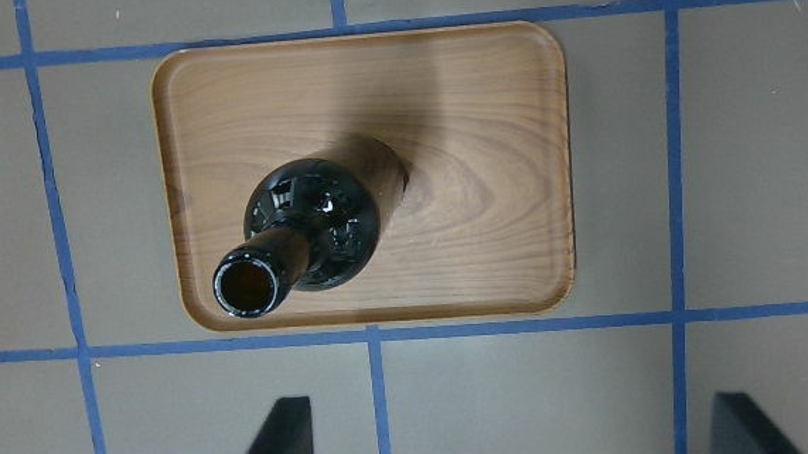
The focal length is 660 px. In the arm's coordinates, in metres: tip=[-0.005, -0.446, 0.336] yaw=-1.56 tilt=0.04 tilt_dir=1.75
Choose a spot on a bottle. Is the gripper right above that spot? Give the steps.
Bottle: at (319, 212)
Where the gripper would land: (493, 196)
Offset right in the picture ≈ -0.091 m
Offset up in the picture ≈ 0.020 m (measured in the arm's xy plane; from this camera angle, the point appears below the landing spot)
Picture right, in the arm's axes = (cos(yaw), sin(yaw)) = (cos(-1.56), sin(-1.56)) = (0.011, -1.000)
Picture up, in the arm's axes = (-sin(yaw), cos(yaw)) = (1.000, 0.011)
Move = offset right × picture right + offset up × picture up = -0.091 × (0.011, -1.000) + 0.020 × (1.000, 0.011) = (0.019, 0.091) m
Target = tip + move = (-0.005, -0.446) + (0.019, 0.091) = (0.014, -0.355) m
Distance to move = √(0.019² + 0.091²) = 0.093 m
Lined up (within 0.02 m)? 0.093 ≥ 0.02, so no
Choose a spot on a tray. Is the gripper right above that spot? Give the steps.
Tray: at (467, 102)
Where the gripper would land: (493, 196)
Offset right in the picture ≈ -0.018 m
Offset up in the picture ≈ 0.073 m
Picture right, in the arm's axes = (cos(yaw), sin(yaw)) = (cos(-1.56), sin(-1.56)) = (0.011, -1.000)
Picture up, in the arm's axes = (-sin(yaw), cos(yaw)) = (1.000, 0.011)
Move = offset right × picture right + offset up × picture up = -0.018 × (0.011, -1.000) + 0.073 × (1.000, 0.011) = (0.073, 0.019) m
Target = tip + move = (-0.005, -0.446) + (0.073, 0.019) = (0.068, -0.427) m
Distance to move = √(0.073² + 0.019²) = 0.075 m
Lined up (within 0.02 m)? 0.075 ≥ 0.02, so no
